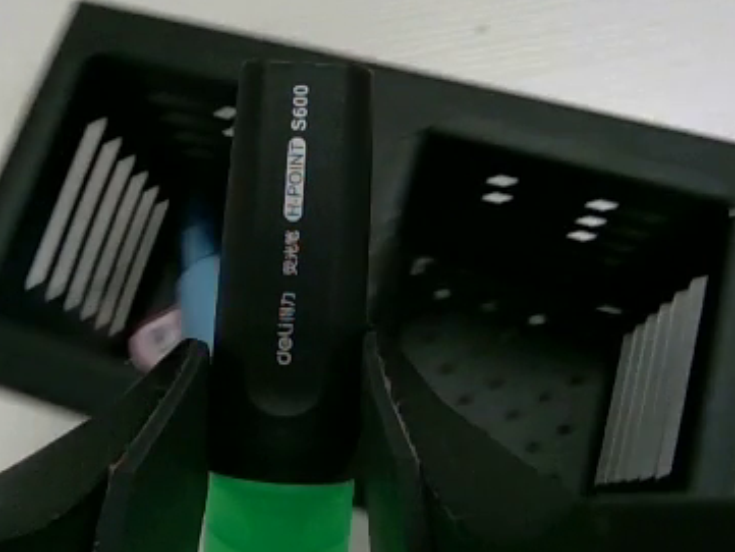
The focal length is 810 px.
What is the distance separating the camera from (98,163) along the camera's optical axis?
0.227 meters

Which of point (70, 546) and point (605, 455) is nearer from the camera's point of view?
point (70, 546)

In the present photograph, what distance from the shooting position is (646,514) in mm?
34

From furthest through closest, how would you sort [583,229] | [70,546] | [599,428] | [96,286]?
[599,428], [96,286], [583,229], [70,546]

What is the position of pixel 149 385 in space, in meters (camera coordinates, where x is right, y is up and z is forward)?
(-0.031, -0.016, 0.113)

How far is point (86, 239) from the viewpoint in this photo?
0.763ft

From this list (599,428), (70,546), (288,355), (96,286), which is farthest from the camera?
(599,428)

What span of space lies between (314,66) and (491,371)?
0.576 feet

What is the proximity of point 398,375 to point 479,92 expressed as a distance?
101 mm

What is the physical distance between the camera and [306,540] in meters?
0.133

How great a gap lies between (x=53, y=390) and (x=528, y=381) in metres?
0.167

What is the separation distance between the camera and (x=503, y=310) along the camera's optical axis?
0.292 meters

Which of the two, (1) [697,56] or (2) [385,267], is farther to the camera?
(1) [697,56]

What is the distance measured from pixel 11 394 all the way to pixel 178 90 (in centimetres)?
9.0

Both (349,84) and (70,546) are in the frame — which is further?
(349,84)

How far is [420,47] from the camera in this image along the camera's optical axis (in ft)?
1.141

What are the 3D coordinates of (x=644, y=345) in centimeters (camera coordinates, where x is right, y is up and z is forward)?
(8.2, -2.0, 24.6)

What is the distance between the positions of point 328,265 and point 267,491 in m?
0.038

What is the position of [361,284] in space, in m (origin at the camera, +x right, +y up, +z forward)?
(-0.001, -0.001, 0.138)

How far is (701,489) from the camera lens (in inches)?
6.64

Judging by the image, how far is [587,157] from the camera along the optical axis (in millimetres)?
191

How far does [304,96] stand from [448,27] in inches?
9.15

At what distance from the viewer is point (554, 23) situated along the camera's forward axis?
13.69 inches
